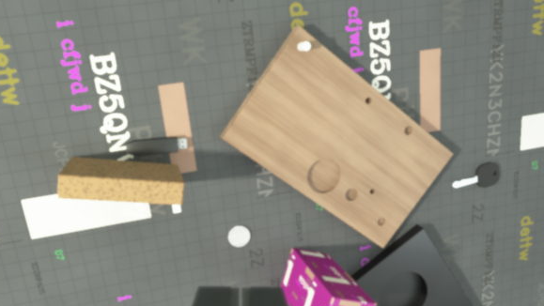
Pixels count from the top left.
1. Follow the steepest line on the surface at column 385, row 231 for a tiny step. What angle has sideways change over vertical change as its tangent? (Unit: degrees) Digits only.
90
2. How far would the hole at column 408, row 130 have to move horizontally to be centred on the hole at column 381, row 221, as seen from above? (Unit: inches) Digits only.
3.1
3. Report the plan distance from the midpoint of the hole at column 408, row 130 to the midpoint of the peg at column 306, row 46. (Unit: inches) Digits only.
4.5
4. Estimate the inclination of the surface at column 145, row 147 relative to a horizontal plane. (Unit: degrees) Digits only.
0
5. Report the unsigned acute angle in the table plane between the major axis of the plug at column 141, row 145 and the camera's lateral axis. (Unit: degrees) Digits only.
2
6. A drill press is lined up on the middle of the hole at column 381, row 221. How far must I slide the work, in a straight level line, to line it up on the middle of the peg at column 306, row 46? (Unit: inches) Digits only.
6.4
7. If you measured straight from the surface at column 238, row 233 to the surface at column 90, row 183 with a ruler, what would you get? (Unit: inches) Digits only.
5.4
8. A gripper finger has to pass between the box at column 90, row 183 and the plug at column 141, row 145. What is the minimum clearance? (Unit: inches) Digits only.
0.2
